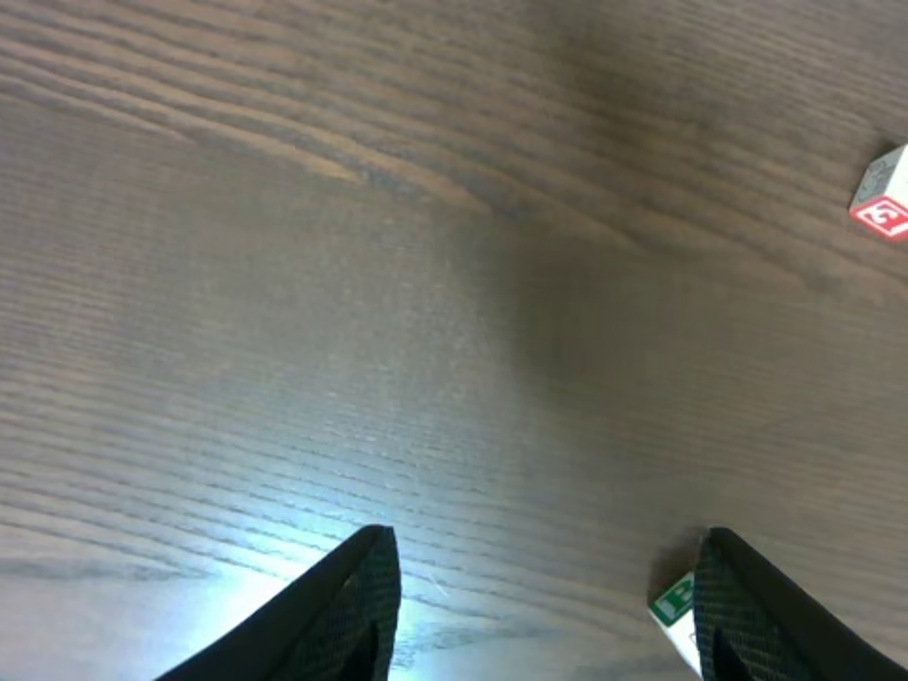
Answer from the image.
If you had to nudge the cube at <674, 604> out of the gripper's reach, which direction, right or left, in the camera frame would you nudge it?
right
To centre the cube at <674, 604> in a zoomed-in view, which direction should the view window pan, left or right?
right
